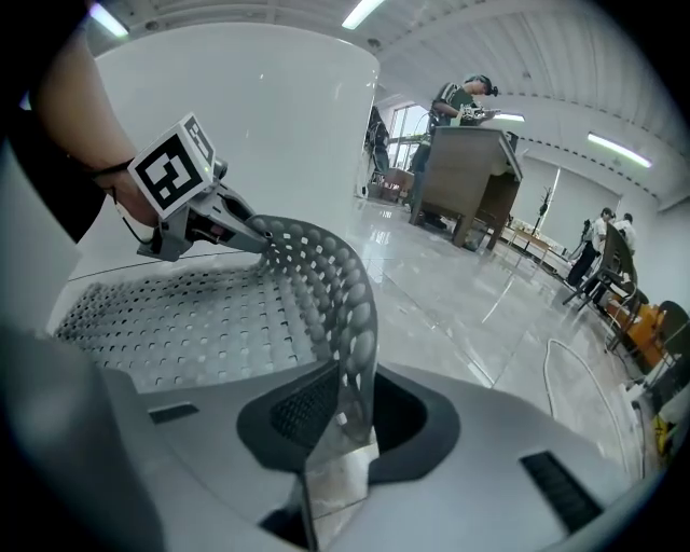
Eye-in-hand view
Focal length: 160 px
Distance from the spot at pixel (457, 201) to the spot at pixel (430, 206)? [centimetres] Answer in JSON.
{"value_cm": 24.1}
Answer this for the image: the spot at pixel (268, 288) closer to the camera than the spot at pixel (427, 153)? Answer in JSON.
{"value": true}
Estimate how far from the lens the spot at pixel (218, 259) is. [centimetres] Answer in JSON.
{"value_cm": 32.7}
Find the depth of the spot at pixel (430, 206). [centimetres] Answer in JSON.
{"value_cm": 104.8}
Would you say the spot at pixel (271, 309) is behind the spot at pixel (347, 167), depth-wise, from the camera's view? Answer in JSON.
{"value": false}
